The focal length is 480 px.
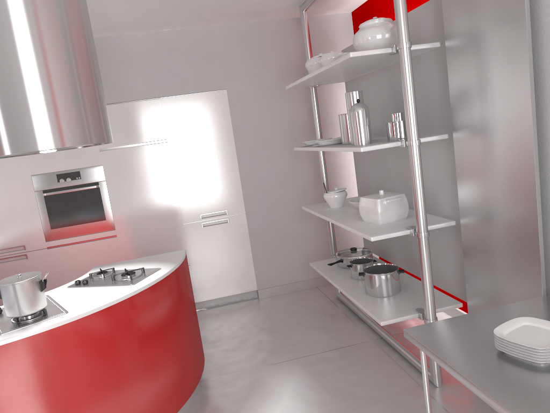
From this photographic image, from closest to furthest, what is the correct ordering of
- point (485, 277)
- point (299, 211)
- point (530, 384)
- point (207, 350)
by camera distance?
point (530, 384)
point (485, 277)
point (207, 350)
point (299, 211)

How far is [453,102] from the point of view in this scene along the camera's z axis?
101 inches

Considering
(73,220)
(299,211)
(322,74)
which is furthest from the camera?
(299,211)

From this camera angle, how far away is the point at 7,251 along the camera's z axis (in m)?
4.17

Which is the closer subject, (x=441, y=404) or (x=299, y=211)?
(x=441, y=404)

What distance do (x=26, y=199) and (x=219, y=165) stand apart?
1.70 meters

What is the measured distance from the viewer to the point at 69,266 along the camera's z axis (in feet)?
14.0

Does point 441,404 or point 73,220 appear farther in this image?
point 73,220

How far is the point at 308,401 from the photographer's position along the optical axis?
2.81m

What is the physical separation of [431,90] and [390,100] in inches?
21.6

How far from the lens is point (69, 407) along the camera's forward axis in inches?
86.5

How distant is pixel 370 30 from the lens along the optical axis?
272 cm

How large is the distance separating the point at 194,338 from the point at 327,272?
126 centimetres

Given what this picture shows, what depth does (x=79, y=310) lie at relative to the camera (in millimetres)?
2281

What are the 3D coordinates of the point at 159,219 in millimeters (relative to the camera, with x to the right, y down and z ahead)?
(-1070, 122, 4401)

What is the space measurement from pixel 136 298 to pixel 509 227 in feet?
6.25

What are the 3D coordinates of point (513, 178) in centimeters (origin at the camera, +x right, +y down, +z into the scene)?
(111, -13, 222)

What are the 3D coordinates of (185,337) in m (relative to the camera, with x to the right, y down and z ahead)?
(-0.55, 0.79, 2.89)

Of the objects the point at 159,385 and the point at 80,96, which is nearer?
the point at 80,96

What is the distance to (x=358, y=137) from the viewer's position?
2.84 m

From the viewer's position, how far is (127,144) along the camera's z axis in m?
4.27

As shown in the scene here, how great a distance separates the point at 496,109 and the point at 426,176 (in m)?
0.90

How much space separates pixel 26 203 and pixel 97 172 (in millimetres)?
651
